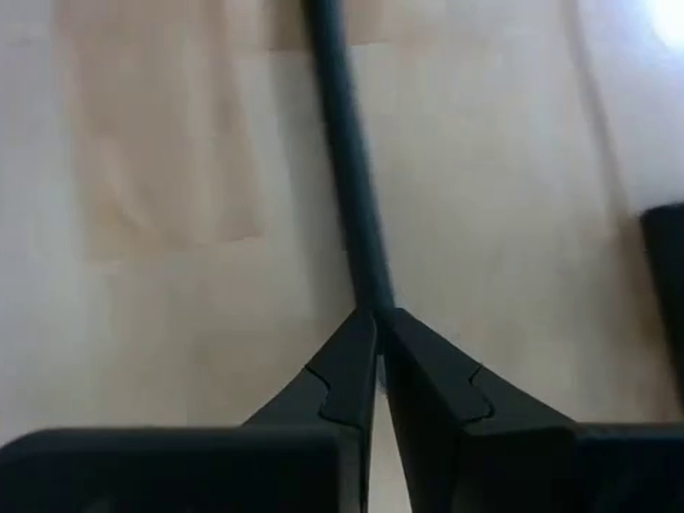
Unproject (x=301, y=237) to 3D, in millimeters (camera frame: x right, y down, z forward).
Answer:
(-10, -5, 118)

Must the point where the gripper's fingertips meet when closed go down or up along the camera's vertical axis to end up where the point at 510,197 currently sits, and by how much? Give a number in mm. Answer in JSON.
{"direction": "up", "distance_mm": 34}

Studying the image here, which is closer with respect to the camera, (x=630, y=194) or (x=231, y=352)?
(x=231, y=352)

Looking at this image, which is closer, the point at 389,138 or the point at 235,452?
the point at 235,452

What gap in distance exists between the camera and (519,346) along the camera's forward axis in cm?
12.4

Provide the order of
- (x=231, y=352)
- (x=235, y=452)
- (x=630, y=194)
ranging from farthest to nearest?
(x=630, y=194)
(x=231, y=352)
(x=235, y=452)

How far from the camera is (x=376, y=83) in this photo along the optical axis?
0.12 m

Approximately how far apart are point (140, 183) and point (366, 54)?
6.8 cm

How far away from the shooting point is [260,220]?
117 millimetres

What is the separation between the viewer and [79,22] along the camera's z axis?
0.12 metres

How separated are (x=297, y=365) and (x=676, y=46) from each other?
14.8 cm

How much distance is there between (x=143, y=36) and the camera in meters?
0.12

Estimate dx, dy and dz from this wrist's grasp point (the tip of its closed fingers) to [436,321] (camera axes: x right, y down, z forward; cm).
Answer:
(1.4, -0.1, 1.2)

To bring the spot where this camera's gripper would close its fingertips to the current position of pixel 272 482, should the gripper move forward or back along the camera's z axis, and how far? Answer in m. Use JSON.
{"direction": "back", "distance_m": 0.073}

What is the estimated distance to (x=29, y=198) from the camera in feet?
0.36

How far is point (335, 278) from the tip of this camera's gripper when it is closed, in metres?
0.02

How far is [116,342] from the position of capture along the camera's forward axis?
0.360 feet

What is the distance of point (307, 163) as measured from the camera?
0.394 ft

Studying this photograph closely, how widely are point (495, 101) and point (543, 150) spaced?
0.77 inches

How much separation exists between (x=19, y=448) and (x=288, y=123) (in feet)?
0.33

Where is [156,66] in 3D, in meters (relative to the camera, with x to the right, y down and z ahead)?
(-0.047, -0.048, 0.117)

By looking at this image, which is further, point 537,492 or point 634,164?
point 634,164

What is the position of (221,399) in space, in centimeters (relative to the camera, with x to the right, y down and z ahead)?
(-2.9, 3.5, 11.2)

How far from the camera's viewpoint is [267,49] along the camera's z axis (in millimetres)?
121

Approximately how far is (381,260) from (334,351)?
0.139 ft

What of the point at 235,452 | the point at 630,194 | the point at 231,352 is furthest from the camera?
the point at 630,194
